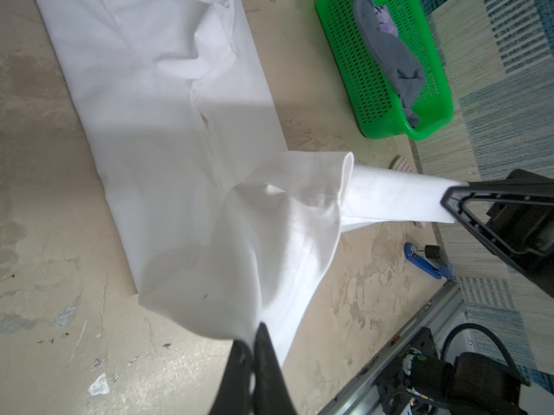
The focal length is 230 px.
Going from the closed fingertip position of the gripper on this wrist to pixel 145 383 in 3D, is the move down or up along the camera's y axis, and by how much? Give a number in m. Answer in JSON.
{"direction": "down", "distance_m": 0.118}

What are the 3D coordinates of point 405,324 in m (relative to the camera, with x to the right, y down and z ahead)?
(0.254, 0.220, 0.506)

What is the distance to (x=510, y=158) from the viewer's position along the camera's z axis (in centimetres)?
56.1

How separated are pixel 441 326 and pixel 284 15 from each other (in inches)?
27.79

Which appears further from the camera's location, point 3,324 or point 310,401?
point 310,401

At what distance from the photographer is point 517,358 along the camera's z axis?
0.62 meters

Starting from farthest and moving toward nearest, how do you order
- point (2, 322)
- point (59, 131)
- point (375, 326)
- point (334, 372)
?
point (375, 326)
point (334, 372)
point (59, 131)
point (2, 322)

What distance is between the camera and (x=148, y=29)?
0.27 meters

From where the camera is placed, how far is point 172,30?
0.960 ft

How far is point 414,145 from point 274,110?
47.3 cm

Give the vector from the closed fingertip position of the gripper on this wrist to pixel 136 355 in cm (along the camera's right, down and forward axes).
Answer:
(-13.2, 9.2, 13.1)

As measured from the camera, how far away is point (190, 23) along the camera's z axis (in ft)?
1.02

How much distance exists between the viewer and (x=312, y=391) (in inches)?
13.71

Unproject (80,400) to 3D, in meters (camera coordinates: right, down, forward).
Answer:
(-0.177, 0.164, 0.196)

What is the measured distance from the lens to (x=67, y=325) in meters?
0.20

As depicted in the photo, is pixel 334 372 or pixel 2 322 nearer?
pixel 2 322

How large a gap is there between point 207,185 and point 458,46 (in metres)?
0.68

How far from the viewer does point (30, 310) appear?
18.3 cm

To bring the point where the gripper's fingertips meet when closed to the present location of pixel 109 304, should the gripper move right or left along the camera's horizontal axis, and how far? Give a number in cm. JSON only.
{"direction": "left", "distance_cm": 15.6}

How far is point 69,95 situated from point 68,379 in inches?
10.12

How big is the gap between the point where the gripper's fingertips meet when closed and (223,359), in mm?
225

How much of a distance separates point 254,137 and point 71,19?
24.3 centimetres

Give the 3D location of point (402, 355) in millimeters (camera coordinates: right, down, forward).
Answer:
(231, 259, 472)

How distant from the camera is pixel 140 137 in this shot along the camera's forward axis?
253 mm

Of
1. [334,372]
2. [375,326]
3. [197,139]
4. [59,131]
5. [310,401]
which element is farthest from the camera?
[375,326]

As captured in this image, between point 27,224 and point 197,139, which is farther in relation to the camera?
point 197,139

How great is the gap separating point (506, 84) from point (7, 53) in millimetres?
829
